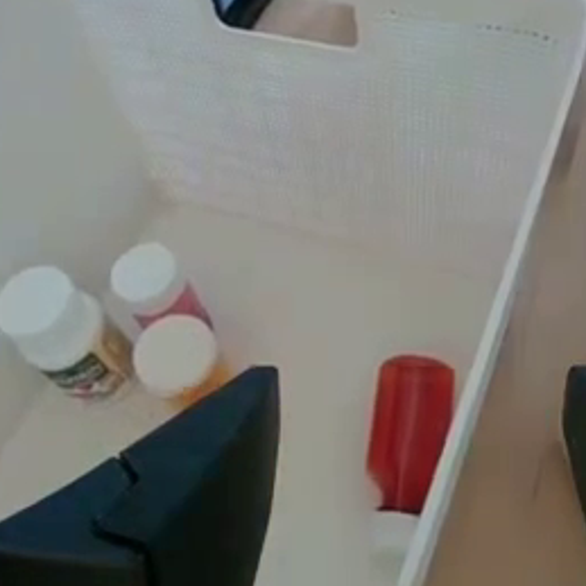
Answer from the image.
**If the image is cropped to the columns between its left edge and the red bottle at (x=415, y=378)'s center, is the white cap at (x=48, y=315)'s center inside the crop?**
yes

**From the camera's view, is the claim 'the red bottle at (x=415, y=378) is not right of the white cap at (x=48, y=315)' mistaken?**
yes

